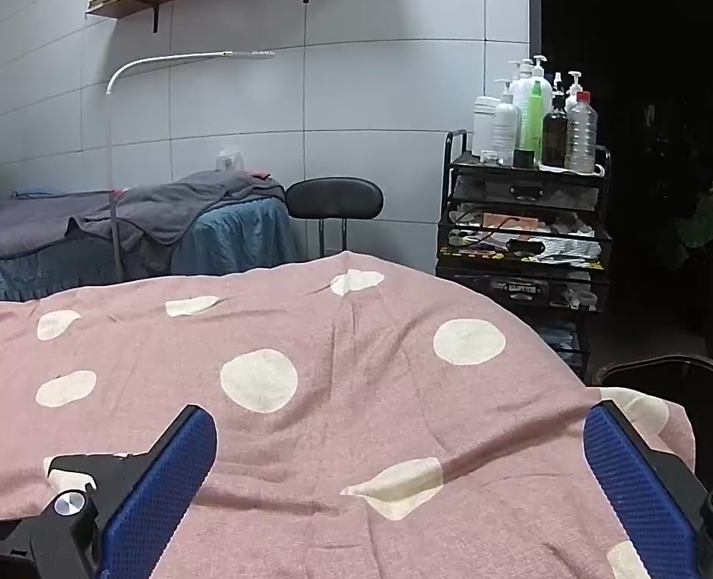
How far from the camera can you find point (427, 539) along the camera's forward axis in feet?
0.67

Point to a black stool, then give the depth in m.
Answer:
(334,202), 1.414 m

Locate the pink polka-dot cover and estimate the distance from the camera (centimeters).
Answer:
[325,412], 38.1 centimeters

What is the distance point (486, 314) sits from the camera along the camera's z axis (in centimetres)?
45.3

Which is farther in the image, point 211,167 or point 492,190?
point 211,167

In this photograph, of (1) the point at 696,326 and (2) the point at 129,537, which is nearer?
(2) the point at 129,537

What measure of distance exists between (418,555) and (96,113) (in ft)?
7.18

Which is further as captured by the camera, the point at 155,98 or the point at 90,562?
the point at 155,98

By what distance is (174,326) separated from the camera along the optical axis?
0.47 metres

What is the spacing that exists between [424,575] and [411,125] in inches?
54.14

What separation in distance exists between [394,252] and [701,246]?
1.46 meters

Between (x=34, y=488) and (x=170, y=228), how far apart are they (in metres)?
0.84

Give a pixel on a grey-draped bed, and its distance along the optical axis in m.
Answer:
(163, 220), 0.990 m

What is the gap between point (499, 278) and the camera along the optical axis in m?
0.82

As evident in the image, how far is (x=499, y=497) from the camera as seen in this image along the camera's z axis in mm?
223

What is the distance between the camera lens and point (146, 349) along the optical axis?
433mm

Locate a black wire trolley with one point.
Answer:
(523, 240)

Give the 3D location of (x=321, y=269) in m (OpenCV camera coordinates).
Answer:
(-0.044, -0.025, 0.581)

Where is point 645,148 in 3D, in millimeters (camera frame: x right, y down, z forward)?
(1999, -988, 2634)

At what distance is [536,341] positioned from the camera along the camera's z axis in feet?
1.36

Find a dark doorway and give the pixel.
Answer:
[646,113]

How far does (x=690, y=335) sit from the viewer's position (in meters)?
1.91
